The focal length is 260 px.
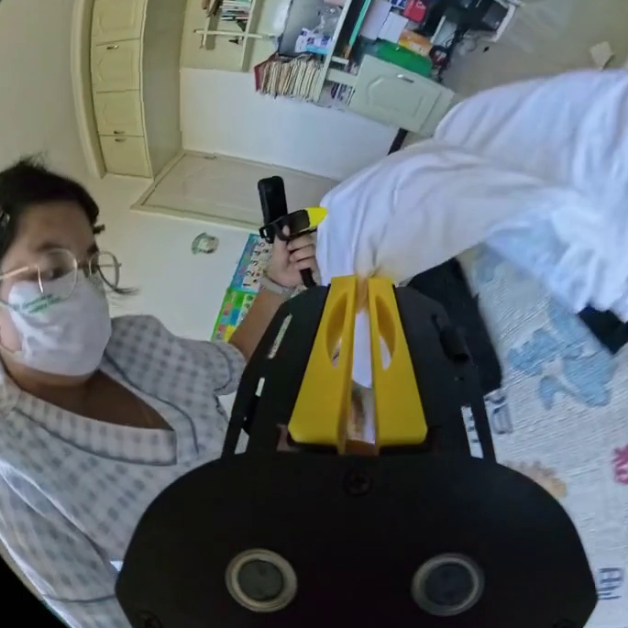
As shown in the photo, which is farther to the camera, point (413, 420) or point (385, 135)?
point (385, 135)

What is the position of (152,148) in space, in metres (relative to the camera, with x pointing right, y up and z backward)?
(-1.350, 1.234, -1.596)

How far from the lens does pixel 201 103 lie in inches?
63.46

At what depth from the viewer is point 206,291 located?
58.59 inches

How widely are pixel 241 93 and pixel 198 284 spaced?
4.963 ft

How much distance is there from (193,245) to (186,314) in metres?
0.503

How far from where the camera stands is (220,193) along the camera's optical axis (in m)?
1.854

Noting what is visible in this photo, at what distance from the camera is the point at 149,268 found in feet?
4.822

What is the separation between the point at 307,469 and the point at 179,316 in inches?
60.48

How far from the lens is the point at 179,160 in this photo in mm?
1957

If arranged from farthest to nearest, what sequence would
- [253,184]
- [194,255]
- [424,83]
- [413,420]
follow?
[253,184], [194,255], [424,83], [413,420]

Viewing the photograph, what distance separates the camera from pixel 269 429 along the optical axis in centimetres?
6.6

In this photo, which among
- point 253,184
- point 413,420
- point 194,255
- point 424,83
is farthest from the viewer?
point 253,184

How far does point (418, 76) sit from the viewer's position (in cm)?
96.4

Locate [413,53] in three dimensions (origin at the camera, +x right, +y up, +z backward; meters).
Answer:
(0.515, 1.514, -0.932)

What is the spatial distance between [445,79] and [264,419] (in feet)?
6.704

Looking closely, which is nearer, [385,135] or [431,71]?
[431,71]

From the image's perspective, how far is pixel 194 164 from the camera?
1.964 m

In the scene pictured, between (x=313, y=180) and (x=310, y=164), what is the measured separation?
147mm

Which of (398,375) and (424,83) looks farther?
(424,83)

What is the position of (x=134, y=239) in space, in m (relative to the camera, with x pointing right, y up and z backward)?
(-1.265, 0.464, -1.532)

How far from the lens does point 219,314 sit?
1.433 m
